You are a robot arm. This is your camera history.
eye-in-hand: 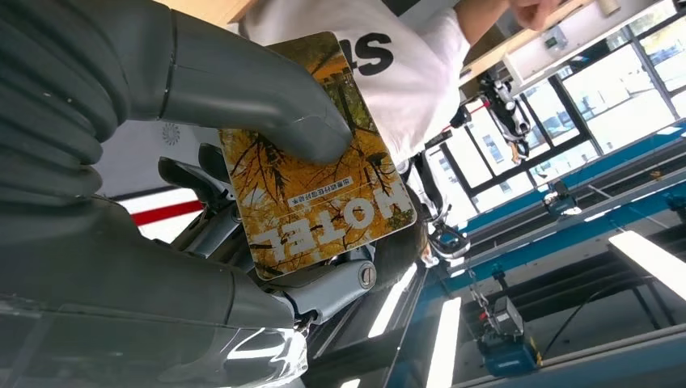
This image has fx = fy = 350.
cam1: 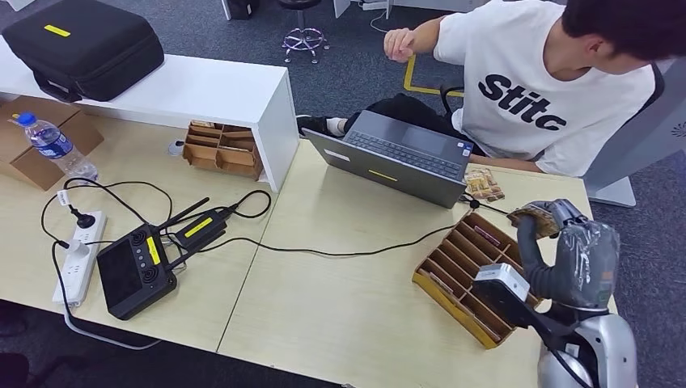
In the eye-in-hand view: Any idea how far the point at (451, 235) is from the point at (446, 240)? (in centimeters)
4
